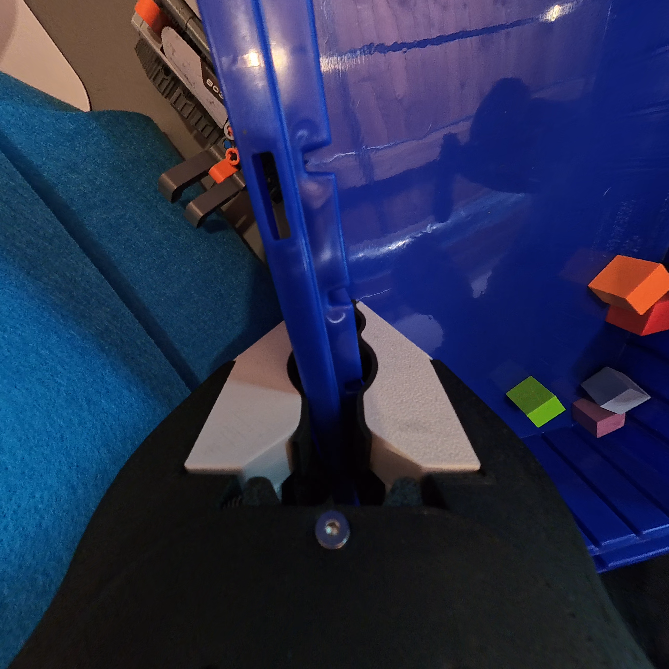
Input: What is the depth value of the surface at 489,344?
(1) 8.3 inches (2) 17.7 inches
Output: 1
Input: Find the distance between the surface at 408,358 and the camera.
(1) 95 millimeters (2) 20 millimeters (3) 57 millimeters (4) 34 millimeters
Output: 1
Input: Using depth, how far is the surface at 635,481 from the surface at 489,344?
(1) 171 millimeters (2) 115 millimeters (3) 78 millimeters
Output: 1
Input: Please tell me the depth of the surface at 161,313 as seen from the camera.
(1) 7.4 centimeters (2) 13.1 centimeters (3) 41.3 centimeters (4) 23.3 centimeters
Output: 2
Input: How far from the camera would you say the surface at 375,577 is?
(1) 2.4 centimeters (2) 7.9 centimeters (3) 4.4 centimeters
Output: 3
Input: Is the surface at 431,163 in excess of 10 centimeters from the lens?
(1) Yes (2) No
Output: 1
